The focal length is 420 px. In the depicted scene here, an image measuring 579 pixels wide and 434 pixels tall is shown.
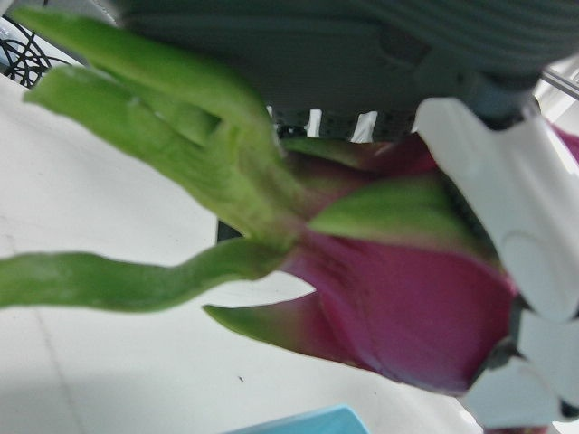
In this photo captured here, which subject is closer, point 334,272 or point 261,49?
point 261,49

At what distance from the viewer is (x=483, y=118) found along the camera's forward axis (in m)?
0.07

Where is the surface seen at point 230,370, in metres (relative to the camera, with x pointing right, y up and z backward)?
(-0.066, -0.169, -0.456)

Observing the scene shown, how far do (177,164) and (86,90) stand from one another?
2.4cm

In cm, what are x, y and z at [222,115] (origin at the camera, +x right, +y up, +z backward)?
(-1.4, 2.1, -8.8)

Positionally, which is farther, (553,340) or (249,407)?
(249,407)

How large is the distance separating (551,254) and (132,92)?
0.287 feet

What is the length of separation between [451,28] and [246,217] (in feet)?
0.20

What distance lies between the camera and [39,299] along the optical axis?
100mm

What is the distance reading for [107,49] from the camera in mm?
81

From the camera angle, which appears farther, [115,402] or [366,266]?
[115,402]

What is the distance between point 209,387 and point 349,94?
15.03 inches

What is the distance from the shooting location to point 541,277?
2.84 inches

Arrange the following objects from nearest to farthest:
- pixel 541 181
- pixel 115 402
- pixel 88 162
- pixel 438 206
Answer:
pixel 541 181
pixel 438 206
pixel 115 402
pixel 88 162

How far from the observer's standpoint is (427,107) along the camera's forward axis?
3.02 inches

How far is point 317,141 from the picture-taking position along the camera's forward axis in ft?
0.37

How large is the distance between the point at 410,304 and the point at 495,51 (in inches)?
2.27

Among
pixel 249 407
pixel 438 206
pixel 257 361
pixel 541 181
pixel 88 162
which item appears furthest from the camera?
pixel 88 162

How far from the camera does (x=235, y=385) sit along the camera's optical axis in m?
0.44

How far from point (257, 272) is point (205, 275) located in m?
0.01

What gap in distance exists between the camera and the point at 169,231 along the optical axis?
24.50 inches

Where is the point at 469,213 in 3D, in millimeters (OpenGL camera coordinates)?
(37, 0, -87)

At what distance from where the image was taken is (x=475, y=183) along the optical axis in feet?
0.25
